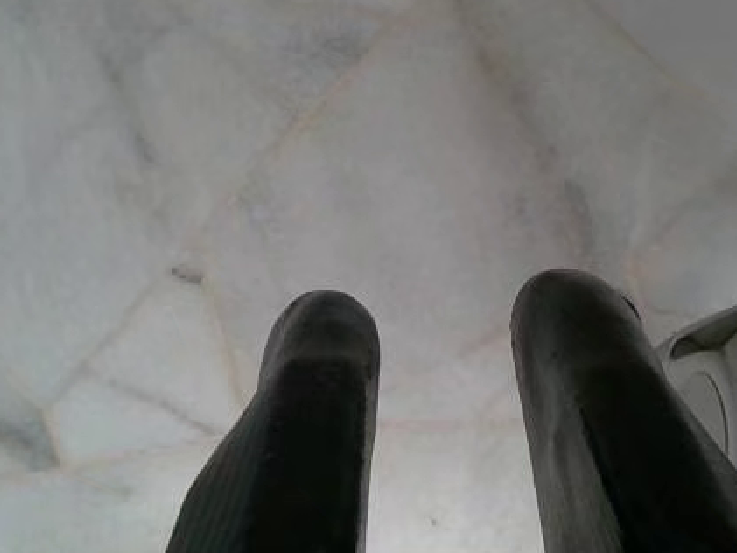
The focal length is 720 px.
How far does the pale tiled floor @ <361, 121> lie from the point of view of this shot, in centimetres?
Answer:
Close to 66.8 centimetres.
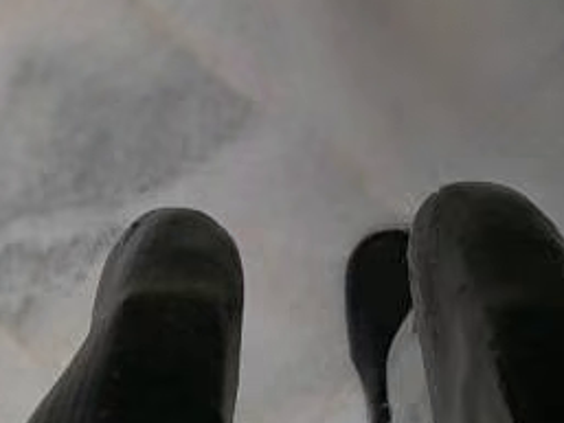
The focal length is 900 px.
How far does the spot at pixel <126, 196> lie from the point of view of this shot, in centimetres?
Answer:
Close to 66.8 centimetres.
